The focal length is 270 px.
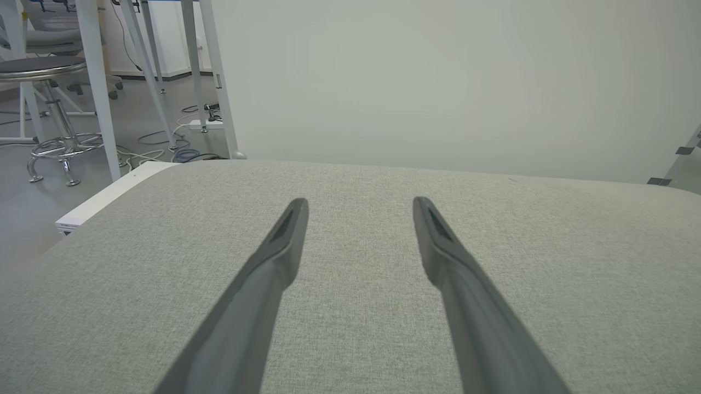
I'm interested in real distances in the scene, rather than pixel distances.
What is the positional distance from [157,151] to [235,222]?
4.327 ft

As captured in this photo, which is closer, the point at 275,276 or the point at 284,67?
the point at 275,276

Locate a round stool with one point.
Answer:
(41, 65)

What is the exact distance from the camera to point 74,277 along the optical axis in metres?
0.25

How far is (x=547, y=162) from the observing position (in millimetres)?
671

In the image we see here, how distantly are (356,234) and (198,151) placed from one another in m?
1.32

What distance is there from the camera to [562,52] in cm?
54.0

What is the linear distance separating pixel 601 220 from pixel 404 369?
0.36m

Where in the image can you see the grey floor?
(22,208)

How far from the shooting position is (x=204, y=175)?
0.43 meters

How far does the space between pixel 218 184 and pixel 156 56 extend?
2863 mm

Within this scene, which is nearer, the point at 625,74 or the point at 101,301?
the point at 101,301

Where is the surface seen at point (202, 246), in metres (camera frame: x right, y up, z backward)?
(-0.161, -0.065, -0.288)

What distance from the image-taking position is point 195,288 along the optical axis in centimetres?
24.4

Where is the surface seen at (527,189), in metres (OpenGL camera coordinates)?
(0.286, -0.005, -0.427)

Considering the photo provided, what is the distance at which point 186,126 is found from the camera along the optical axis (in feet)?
5.36

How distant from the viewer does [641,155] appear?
2.067 feet

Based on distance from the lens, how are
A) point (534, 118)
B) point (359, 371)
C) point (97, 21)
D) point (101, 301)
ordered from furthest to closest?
point (97, 21) → point (534, 118) → point (101, 301) → point (359, 371)

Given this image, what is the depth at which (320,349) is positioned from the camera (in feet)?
0.67
